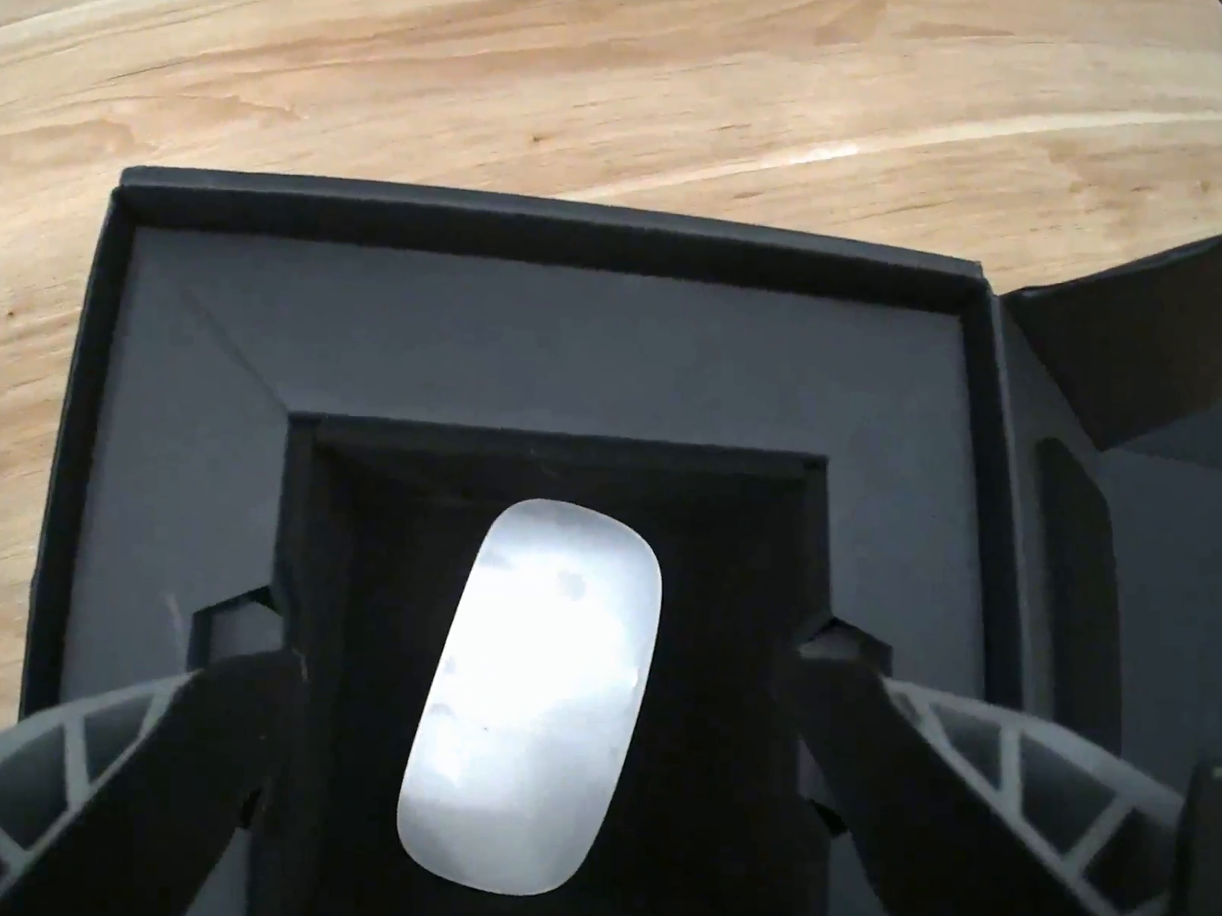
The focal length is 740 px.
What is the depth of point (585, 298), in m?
0.17
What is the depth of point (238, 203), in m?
0.16
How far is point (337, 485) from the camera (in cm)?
18.4
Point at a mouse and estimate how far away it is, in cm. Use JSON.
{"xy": [530, 699], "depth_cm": 20.0}
